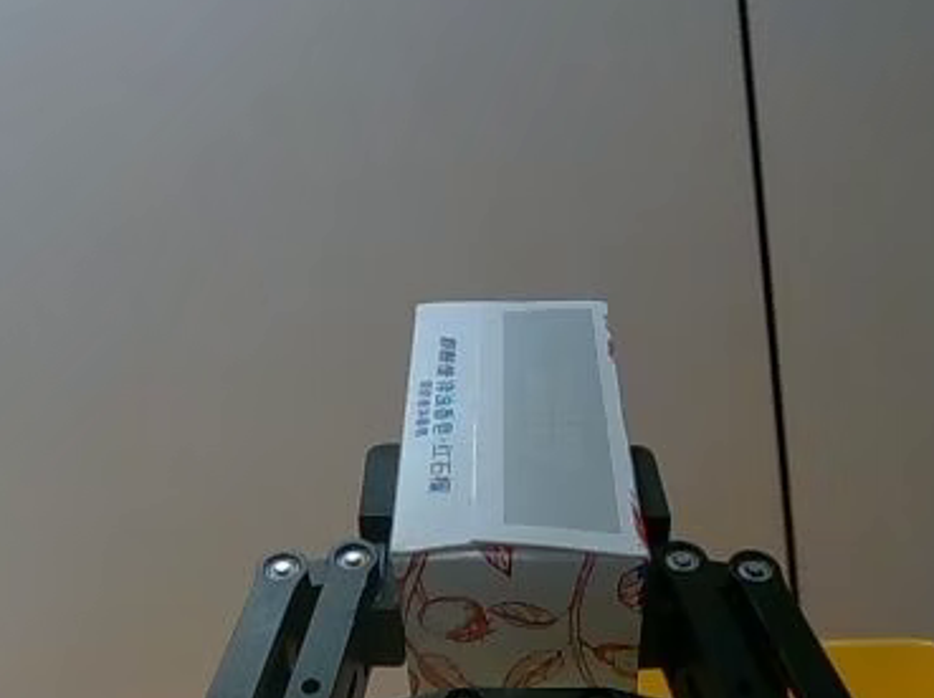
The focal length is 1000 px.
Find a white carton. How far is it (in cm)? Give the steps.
Pixel: (515, 542)
Edges: (395, 496), (633, 493)
Size in the image = √((633 - 395)² + (496 - 493)²) = 238 px
Actual size ≈ 3.5 cm
Distance = focal length · actual size / size in the image = 1000 · 3.5 / 238 = 14.7 cm
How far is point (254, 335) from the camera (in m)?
0.443
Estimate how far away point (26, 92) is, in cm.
44.4
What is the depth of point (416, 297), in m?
0.433
